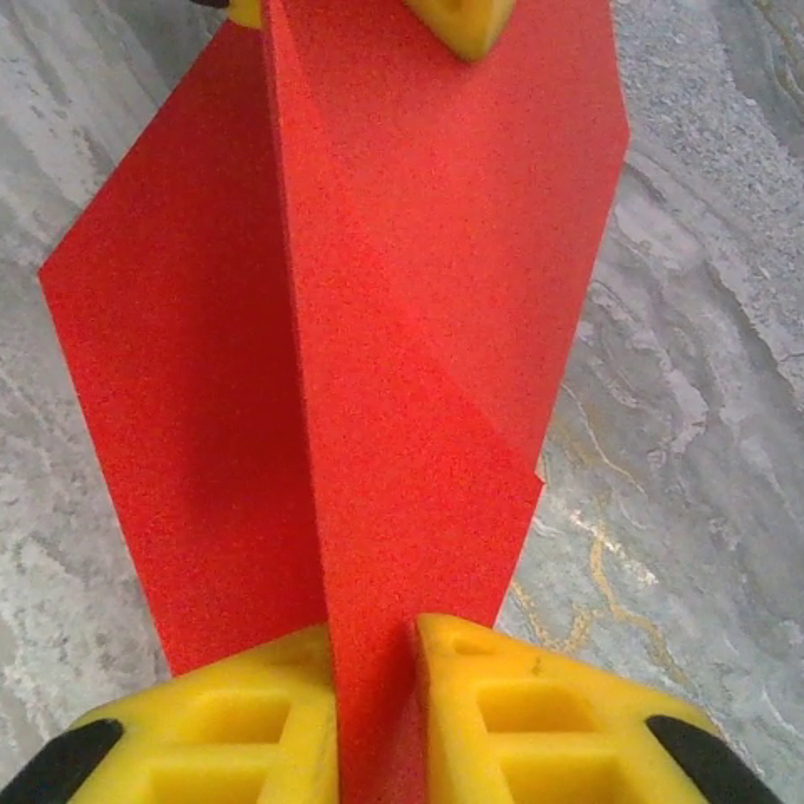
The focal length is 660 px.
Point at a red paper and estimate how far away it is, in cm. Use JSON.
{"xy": [434, 196], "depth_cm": 11.3}
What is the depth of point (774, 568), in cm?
13.4
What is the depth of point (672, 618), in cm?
12.4
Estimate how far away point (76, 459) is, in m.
0.107
